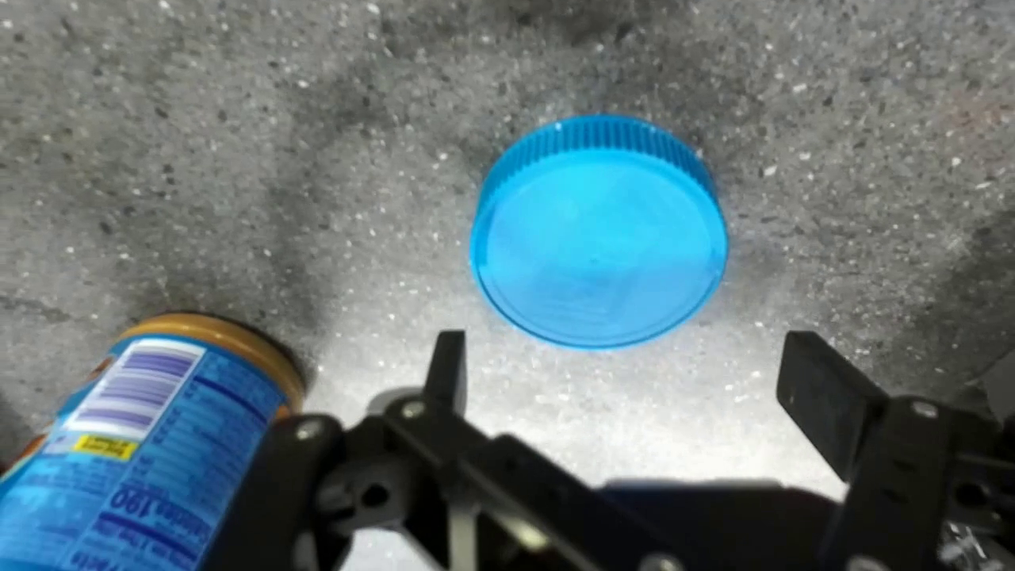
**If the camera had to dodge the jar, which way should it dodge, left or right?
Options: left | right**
right

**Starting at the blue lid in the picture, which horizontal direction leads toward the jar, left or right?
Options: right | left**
left

